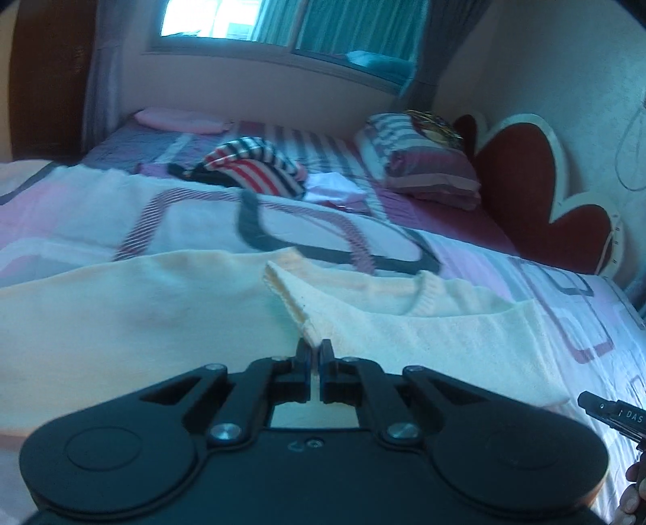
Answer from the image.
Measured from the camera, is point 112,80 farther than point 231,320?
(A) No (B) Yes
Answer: B
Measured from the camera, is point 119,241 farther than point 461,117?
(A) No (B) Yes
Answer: A
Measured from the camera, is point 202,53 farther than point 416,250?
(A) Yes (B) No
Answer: A
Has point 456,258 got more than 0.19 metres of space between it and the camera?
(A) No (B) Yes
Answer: B
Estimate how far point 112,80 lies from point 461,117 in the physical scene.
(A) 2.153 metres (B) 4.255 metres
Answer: A
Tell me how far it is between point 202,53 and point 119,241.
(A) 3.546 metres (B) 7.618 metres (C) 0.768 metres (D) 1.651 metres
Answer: D
